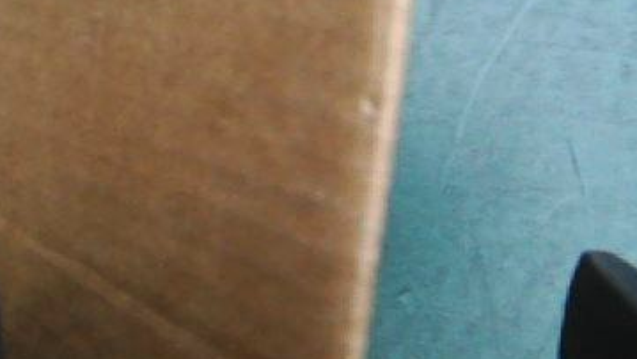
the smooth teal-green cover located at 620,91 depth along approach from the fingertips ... 8 cm
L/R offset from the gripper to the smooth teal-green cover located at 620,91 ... right 8 cm
